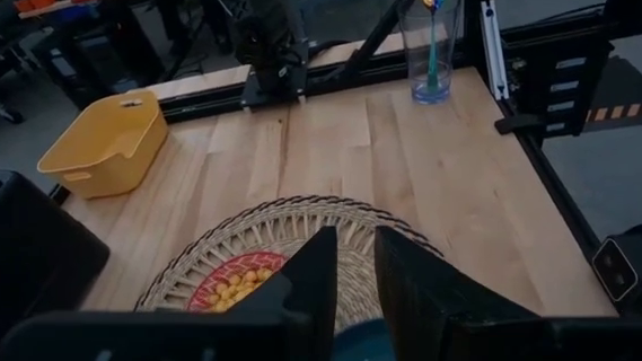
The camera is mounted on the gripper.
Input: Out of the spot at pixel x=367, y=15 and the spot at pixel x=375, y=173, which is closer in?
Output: the spot at pixel x=375, y=173
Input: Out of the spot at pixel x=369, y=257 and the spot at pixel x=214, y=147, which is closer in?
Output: the spot at pixel x=369, y=257
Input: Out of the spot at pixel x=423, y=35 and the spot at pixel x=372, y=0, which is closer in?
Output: the spot at pixel x=423, y=35
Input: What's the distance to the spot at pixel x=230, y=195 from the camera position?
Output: ~55.1 centimeters
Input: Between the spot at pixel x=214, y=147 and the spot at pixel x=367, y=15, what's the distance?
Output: ~283.5 centimeters
